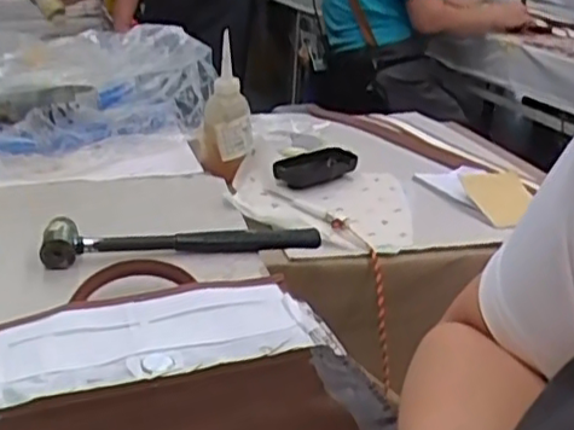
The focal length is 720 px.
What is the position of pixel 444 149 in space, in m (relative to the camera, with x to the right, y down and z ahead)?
(0.215, -0.090, 0.999)

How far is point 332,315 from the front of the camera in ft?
2.337

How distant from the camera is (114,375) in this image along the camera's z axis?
456mm

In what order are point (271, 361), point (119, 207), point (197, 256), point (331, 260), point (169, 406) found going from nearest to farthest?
point (169, 406)
point (271, 361)
point (197, 256)
point (331, 260)
point (119, 207)

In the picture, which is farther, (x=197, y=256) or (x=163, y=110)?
(x=163, y=110)

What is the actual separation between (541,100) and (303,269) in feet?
4.567

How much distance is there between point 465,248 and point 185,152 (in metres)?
0.361

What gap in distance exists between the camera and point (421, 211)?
31.32 inches

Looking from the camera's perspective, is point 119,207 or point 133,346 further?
point 119,207

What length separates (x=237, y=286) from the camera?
552 millimetres

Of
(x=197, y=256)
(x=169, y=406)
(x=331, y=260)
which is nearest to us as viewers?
(x=169, y=406)

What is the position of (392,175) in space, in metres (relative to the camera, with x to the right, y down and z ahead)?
(0.131, -0.049, 0.906)

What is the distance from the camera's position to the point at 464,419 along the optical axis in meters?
0.302

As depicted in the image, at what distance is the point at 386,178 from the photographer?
900 mm

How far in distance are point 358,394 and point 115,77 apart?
58.9 centimetres

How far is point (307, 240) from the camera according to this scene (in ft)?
2.130

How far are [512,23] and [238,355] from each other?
6.068ft

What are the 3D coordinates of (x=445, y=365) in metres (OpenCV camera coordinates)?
(0.077, 0.073, 0.355)

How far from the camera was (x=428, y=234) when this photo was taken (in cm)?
74.8

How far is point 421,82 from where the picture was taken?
2.025 meters

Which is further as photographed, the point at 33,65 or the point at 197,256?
the point at 33,65

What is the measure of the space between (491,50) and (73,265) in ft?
5.262

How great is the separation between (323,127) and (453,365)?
0.731 m
